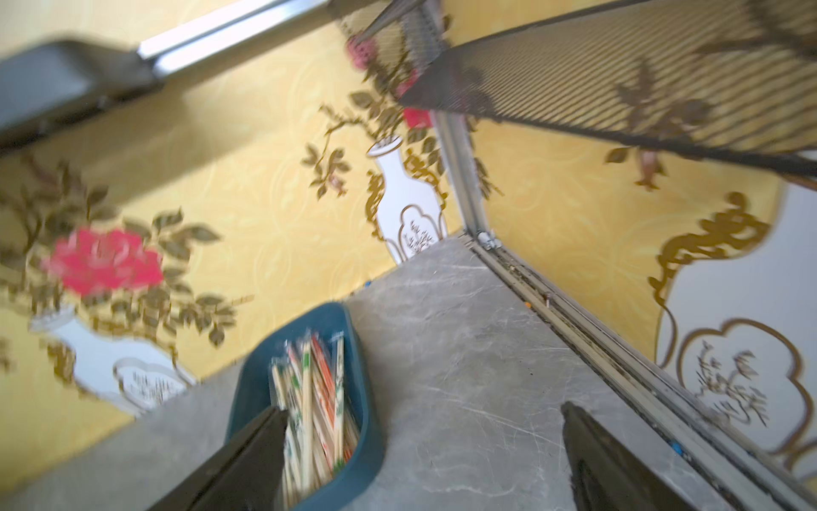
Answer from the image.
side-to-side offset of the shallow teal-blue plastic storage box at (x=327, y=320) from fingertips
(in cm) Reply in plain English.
From here, 14.0 cm to the left.
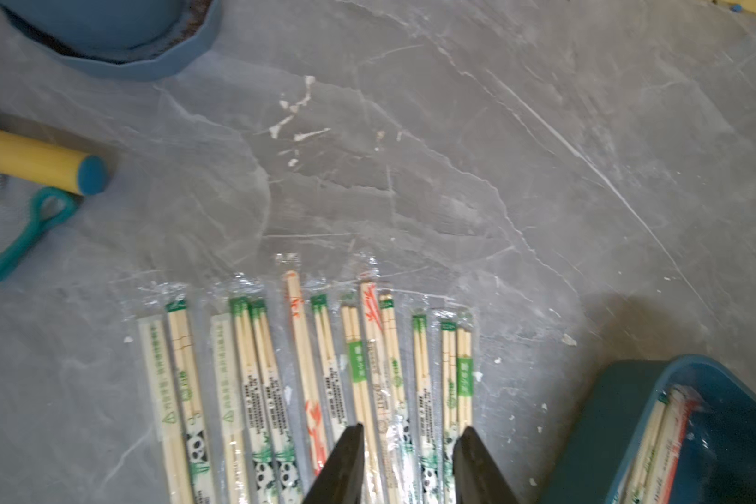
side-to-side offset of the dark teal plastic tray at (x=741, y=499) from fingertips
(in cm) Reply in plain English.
From here, 28.2 cm to the right.
